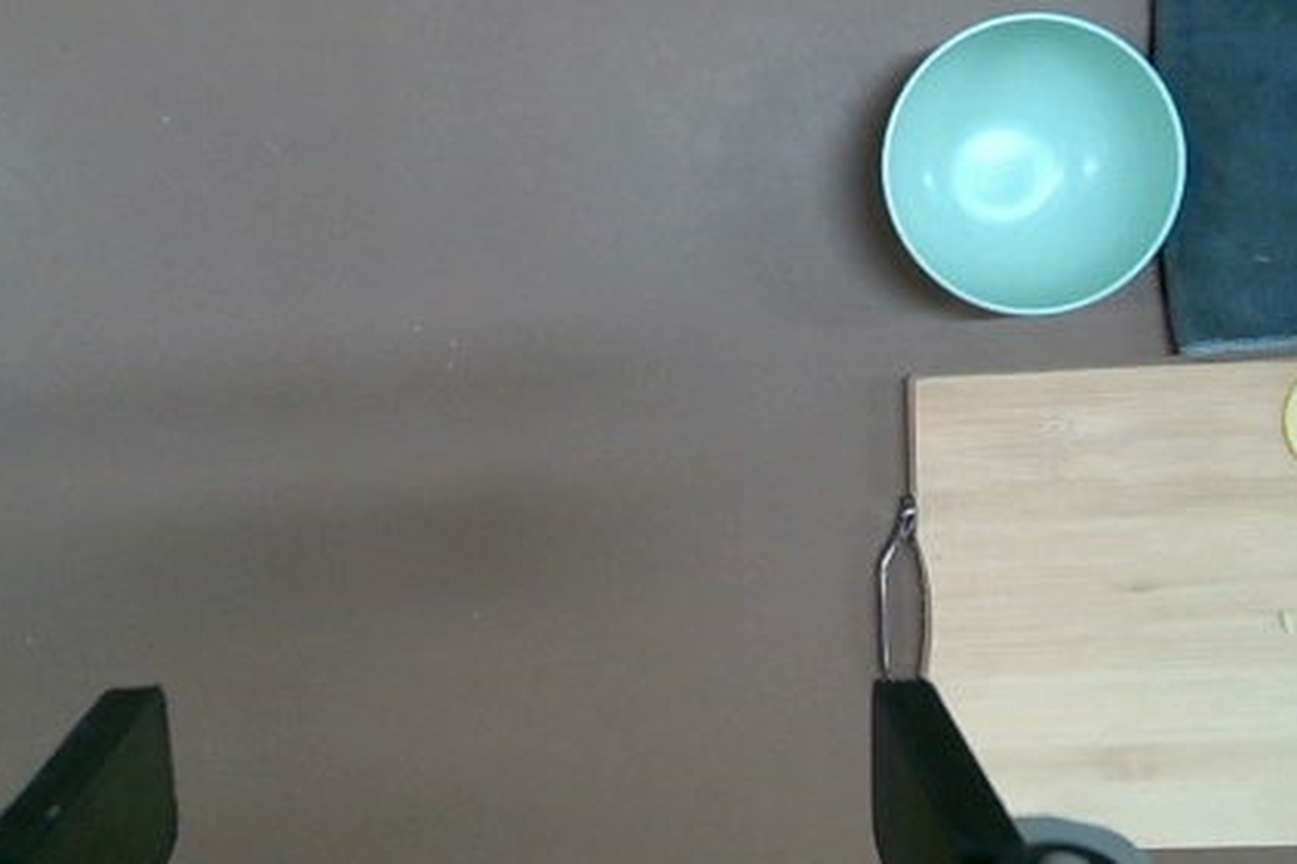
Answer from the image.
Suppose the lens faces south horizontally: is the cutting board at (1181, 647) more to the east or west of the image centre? west
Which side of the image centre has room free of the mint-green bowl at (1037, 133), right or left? left
